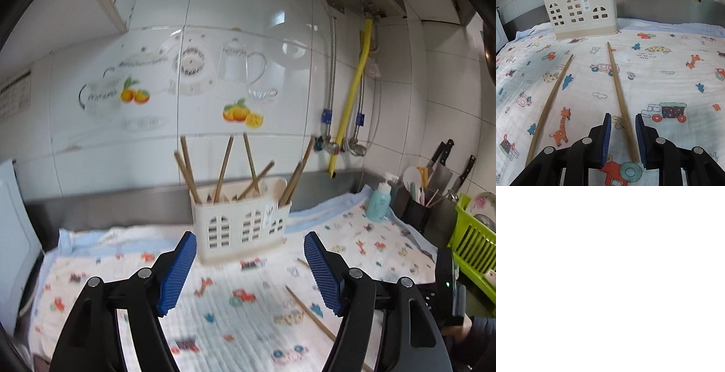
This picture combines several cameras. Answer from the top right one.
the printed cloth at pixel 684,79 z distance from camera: 170 millimetres
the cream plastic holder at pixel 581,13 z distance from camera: 265 millimetres
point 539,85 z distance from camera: 210 millimetres
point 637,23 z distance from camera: 333 millimetres
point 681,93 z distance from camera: 155 millimetres
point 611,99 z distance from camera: 168 millimetres
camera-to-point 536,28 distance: 432 millimetres
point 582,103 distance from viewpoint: 170 millimetres
